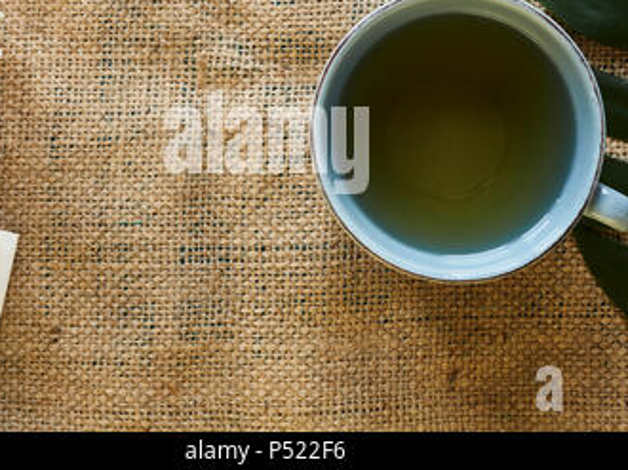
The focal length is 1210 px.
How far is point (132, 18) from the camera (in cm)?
47.7
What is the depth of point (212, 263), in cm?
47.0
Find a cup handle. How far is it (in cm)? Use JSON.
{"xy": [613, 208], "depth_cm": 40.8}
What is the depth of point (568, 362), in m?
0.46
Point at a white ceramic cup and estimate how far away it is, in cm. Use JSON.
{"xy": [573, 181], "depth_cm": 41.3}
